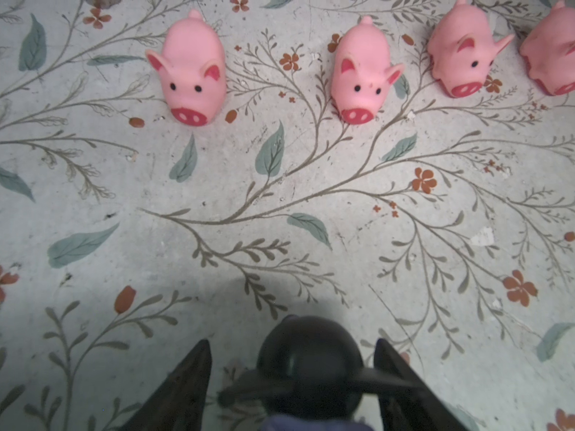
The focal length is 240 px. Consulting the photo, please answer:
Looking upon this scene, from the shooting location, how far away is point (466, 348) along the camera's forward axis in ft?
0.394

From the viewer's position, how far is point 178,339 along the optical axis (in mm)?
110

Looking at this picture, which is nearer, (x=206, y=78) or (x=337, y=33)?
(x=206, y=78)

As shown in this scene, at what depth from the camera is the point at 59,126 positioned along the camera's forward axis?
127 millimetres

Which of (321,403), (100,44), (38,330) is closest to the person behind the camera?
(321,403)

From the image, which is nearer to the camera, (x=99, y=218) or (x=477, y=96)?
(x=99, y=218)

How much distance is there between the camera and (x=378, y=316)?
4.72 inches

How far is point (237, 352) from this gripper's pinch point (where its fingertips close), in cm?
3.0

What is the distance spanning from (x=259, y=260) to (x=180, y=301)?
40 millimetres

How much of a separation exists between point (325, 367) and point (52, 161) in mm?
153

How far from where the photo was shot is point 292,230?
0.413 ft

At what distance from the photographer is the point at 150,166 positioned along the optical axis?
12.7 centimetres

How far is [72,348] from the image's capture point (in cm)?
10.6

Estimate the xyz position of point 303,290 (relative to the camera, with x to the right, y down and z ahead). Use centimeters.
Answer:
(0.8, 3.4, 12.0)

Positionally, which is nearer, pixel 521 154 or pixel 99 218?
pixel 99 218

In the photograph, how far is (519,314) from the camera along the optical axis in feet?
0.414

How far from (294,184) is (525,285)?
0.137 m

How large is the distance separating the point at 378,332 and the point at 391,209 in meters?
0.060

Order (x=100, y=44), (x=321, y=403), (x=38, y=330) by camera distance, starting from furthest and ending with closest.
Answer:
(x=100, y=44), (x=38, y=330), (x=321, y=403)

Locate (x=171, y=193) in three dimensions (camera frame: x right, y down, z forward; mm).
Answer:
(-59, -11, 125)

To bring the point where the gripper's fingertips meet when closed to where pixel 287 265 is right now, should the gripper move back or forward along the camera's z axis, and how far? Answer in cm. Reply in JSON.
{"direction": "forward", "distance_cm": 2.8}

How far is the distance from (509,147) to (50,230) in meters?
0.257

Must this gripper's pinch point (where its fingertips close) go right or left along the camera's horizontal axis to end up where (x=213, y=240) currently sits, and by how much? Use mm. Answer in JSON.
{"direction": "left", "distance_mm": 38}

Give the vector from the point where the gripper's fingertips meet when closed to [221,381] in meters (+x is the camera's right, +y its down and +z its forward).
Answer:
(-0.030, 0.018, 0.014)

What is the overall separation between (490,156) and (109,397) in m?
0.230

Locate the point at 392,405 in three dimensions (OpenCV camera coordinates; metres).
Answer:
(0.035, 0.059, 0.080)

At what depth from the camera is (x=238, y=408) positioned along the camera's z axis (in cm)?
10.7
